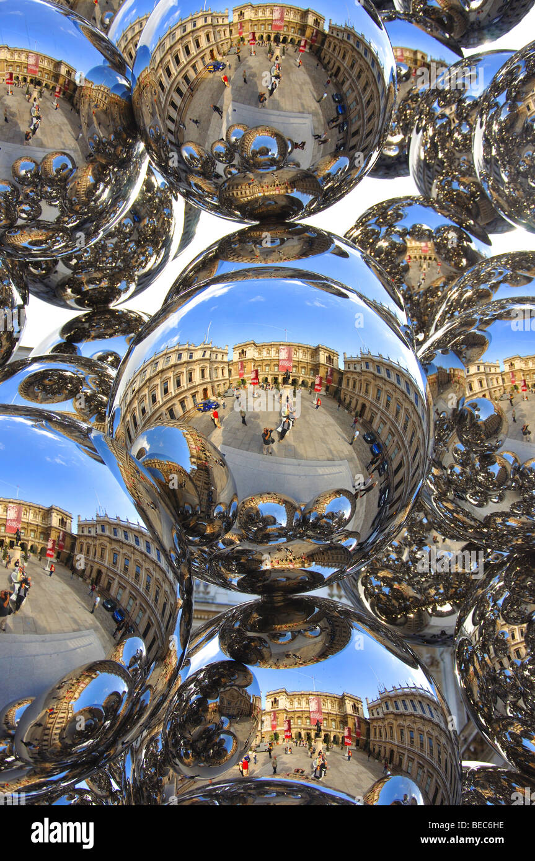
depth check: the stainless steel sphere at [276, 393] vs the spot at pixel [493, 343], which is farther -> The spot at pixel [493, 343]
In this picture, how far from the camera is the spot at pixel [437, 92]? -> 5.00 m
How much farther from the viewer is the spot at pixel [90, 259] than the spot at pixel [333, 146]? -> 0.78 m
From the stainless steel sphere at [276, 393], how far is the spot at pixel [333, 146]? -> 0.83 m
